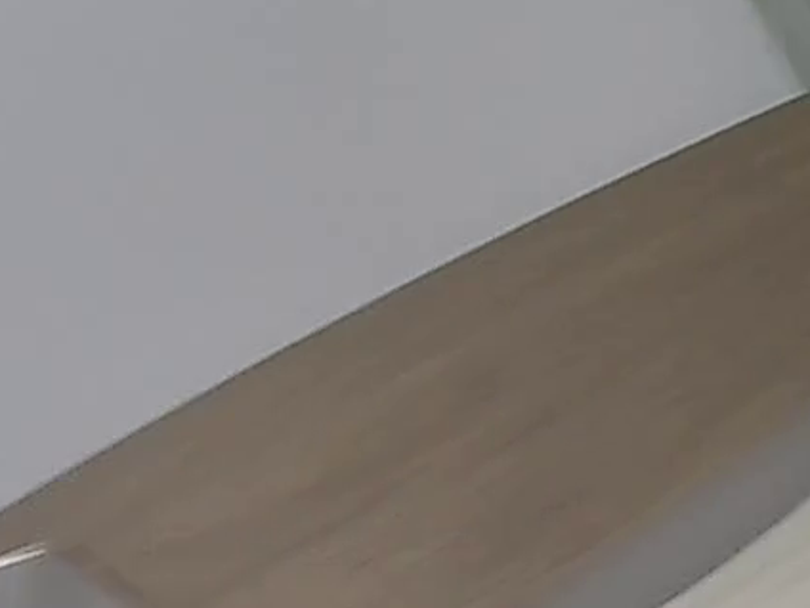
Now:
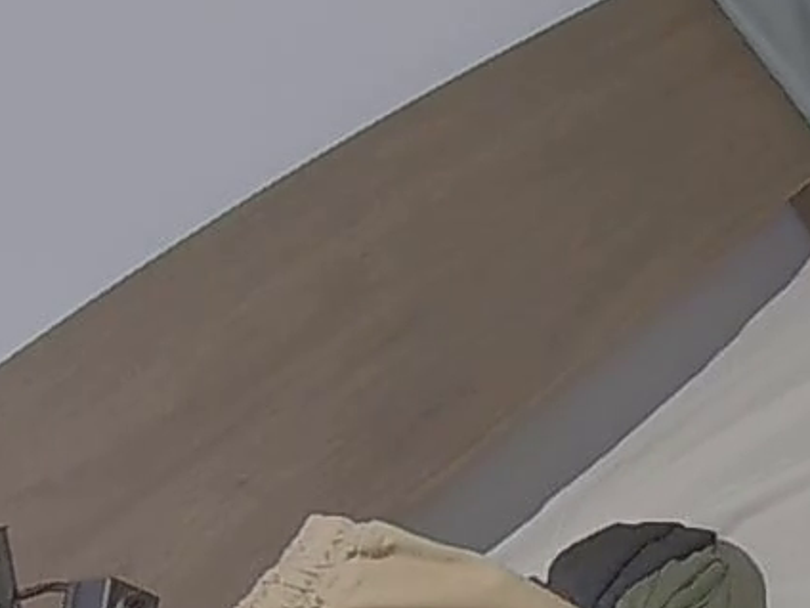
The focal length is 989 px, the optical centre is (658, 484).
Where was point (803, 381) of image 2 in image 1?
out of view
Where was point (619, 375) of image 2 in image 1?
[738, 488]
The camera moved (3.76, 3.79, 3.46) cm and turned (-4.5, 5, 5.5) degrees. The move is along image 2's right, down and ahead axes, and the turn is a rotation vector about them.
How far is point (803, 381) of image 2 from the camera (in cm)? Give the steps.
Same point in image 1: out of view, so can't triangulate
Estimated depth: about 93.1 cm
